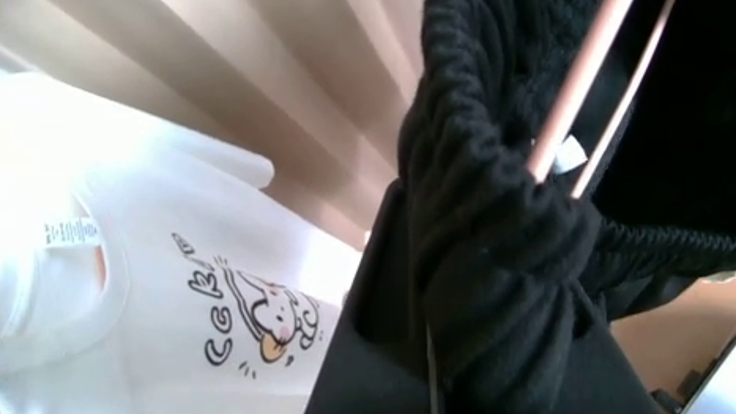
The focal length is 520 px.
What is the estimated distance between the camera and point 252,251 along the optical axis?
0.747 meters

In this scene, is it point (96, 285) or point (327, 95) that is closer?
point (96, 285)

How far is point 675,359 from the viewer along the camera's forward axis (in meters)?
1.059

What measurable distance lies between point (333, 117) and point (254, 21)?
0.898 ft

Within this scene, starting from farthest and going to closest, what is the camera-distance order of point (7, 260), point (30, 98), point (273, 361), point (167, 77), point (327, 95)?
point (327, 95) → point (167, 77) → point (273, 361) → point (30, 98) → point (7, 260)

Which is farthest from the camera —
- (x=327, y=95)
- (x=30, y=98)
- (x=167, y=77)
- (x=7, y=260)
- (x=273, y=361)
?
(x=327, y=95)

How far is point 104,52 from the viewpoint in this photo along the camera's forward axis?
660mm

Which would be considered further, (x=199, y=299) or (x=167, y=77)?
(x=167, y=77)

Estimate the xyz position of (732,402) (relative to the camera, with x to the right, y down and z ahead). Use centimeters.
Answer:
(61.6, 33.1, 80.4)

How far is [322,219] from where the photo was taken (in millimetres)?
1163

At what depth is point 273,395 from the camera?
1.883 feet

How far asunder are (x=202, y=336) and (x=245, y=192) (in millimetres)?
274

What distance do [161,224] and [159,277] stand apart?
97mm

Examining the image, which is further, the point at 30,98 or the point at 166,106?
the point at 166,106

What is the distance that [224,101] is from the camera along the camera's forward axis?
0.808m

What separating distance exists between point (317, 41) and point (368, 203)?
44.5 centimetres

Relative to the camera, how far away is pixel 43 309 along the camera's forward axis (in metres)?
0.375

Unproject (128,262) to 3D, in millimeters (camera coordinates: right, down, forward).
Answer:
(-209, 49, 474)

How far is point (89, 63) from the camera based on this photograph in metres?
0.641

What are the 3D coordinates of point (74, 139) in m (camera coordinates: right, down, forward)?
(-0.272, -0.064, 0.507)

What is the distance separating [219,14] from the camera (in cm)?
72.0

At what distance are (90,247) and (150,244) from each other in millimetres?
82

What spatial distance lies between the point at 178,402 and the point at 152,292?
4.02 inches
